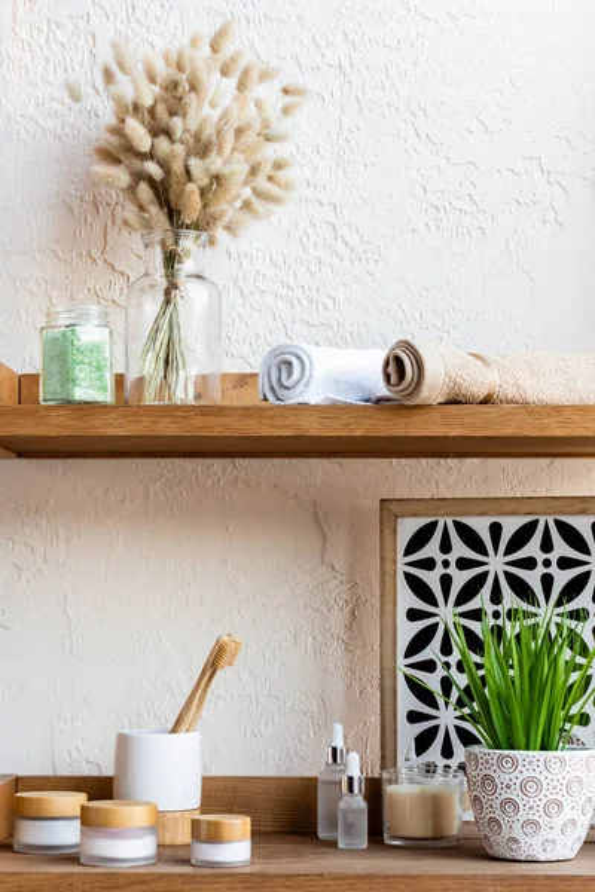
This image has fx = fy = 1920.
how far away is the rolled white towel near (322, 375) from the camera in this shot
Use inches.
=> 68.7in
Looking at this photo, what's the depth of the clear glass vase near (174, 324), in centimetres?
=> 183.3cm
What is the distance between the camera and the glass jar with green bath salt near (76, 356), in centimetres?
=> 178.0cm
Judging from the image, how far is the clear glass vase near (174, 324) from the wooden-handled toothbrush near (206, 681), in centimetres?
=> 34.3cm
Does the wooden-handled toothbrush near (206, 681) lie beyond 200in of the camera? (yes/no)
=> no
